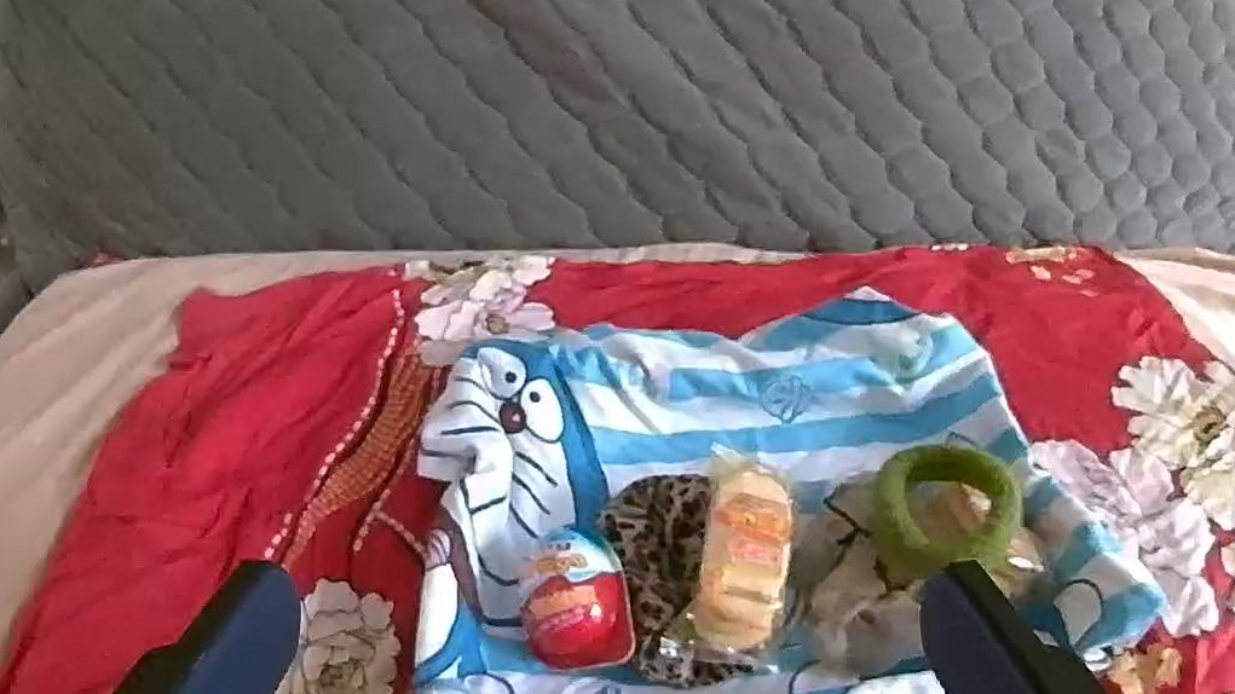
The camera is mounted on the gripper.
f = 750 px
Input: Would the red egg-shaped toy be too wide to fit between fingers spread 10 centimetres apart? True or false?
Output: False
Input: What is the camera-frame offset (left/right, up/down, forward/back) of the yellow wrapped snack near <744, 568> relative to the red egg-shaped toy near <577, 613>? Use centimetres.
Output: Right: 7.0 centimetres / up: 1.7 centimetres / forward: 0.6 centimetres
